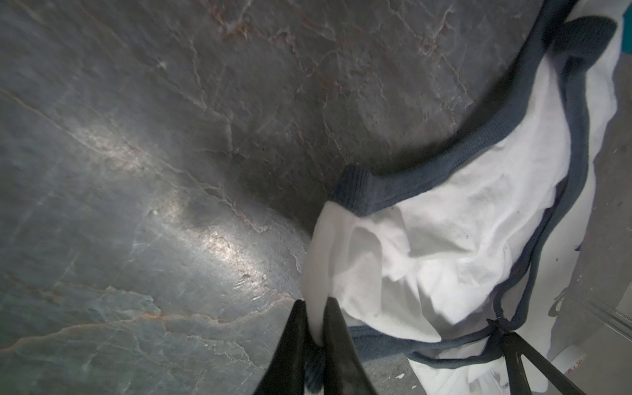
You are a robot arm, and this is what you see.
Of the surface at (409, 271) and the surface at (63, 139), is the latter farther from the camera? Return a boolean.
false
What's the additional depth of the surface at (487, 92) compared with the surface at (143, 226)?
0.037 m farther.
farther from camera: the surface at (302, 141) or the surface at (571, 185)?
My answer is the surface at (571, 185).
